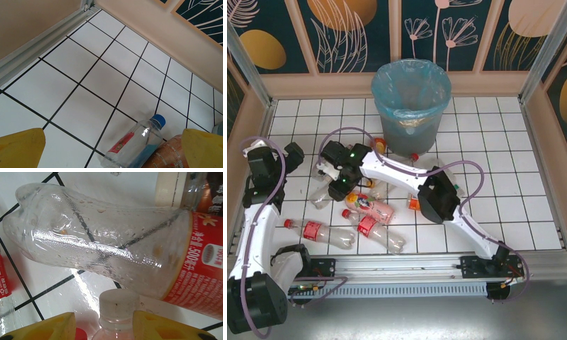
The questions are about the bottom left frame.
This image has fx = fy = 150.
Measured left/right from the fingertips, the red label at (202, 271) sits 0.048 metres right.
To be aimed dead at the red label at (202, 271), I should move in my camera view up.
